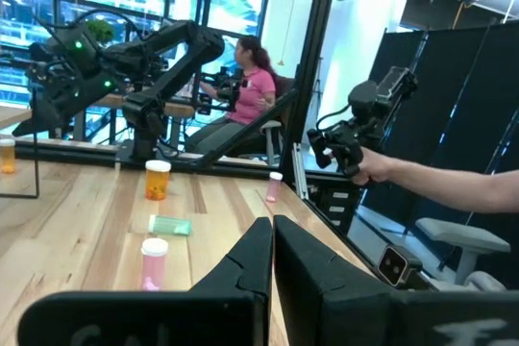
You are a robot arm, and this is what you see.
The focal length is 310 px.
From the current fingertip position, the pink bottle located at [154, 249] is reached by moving 10.4 cm left, 13.1 cm down and 18.7 cm forward.
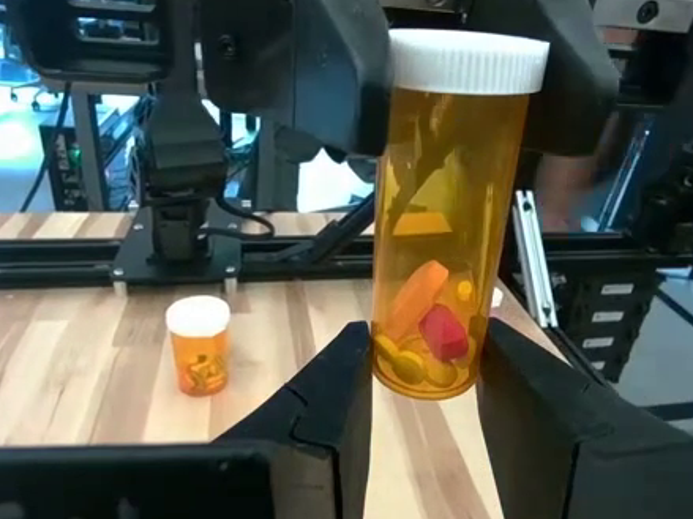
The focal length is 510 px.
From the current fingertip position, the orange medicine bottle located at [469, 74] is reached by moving 0.4 cm right, 5.5 cm up and 2.2 cm back.
